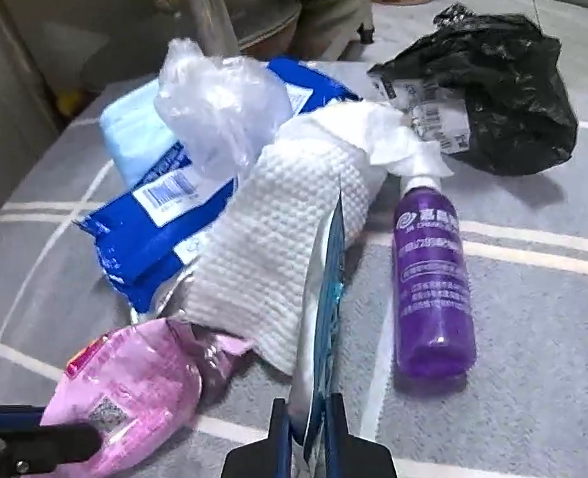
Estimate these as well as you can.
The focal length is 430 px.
quick q: the point at (50, 252) under 10 centimeters from the cam? (Y/N) N
I'm wondering how far the point at (207, 274) is from the point at (50, 252). 16.8 centimeters
How far are the point at (566, 319) and the point at (96, 32) from each other? 81.0 centimeters
please estimate depth for the point at (76, 387) 14.8 centimeters
